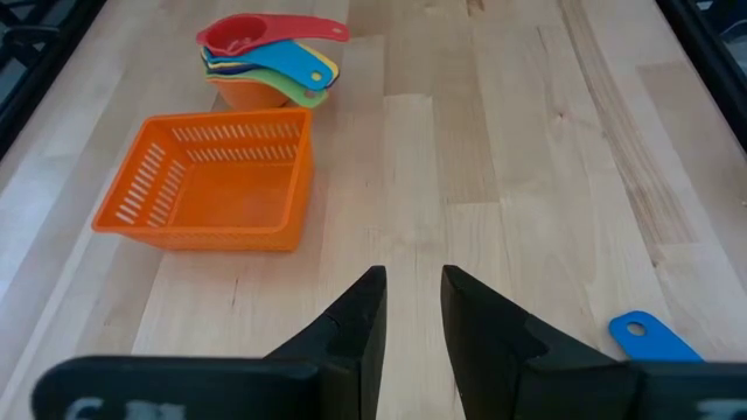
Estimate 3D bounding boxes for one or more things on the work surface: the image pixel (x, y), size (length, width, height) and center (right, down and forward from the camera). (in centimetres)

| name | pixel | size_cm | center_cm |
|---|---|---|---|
| orange plastic basket | [242, 180] | [15.4, 11.4, 5.6] | [-12.2, -1.9, 31.3] |

